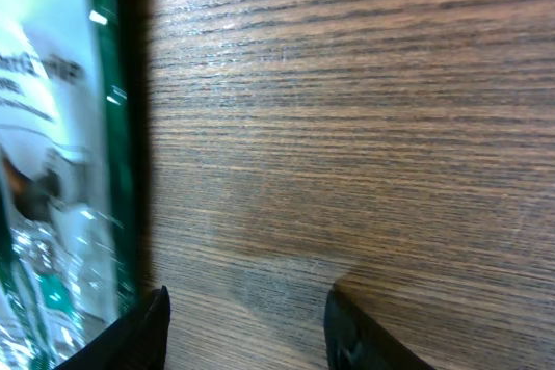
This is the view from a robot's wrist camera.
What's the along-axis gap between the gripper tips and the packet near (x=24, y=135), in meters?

0.039

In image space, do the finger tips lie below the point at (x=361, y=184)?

yes

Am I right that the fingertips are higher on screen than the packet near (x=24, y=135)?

no

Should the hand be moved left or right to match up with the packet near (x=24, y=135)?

left

